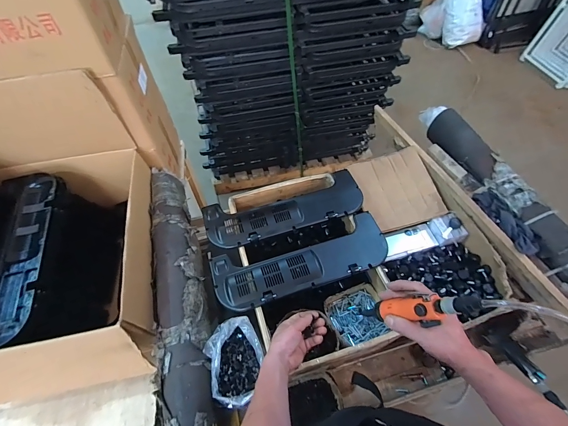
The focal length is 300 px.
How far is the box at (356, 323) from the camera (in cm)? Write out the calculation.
Opposite edges: (347, 289), (367, 341)
Actual size across the line of sight ~ 15.8 cm
Size in pixels = sqrt((367 - 347)**2 + (341 - 289)**2) = 56 px
Depth = focal length * actual size / size in pixels = 300 * 15.8 / 56 = 84.6 cm
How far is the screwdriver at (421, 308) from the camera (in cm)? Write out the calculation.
Opposite edges: (359, 313), (482, 304)
Actual size across the line of sight ~ 20.0 cm
Size in pixels = sqrt((482 - 359)**2 + (313 - 304)**2) = 123 px
Depth = focal length * actual size / size in pixels = 300 * 20.0 / 123 = 48.8 cm
